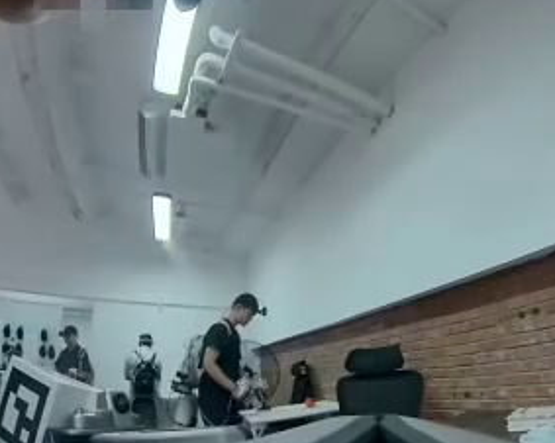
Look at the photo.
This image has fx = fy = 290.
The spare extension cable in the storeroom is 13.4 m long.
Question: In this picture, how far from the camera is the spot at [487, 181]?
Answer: roughly 1.16m

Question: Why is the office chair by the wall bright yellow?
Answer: The office chair by the wall isn't yellow; it is black.

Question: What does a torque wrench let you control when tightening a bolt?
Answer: A torque wrench lets you control how much twisting force is applied to the bolt.

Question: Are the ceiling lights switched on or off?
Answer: The ceiling lights are switched on.

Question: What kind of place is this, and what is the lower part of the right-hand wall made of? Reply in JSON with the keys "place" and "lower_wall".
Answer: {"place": "indoor workspace", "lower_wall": "brick"}

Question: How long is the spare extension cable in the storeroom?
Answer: The spare extension cable in the storeroom is 13.4 m long.

